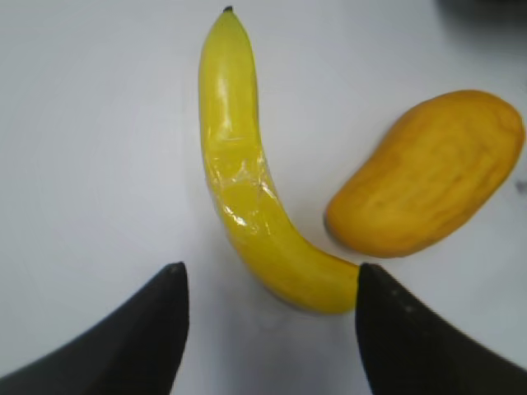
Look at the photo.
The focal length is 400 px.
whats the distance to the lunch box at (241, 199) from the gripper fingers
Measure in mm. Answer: I don't see any lunch box in this image.
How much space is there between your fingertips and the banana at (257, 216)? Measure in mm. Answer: 111 millimetres
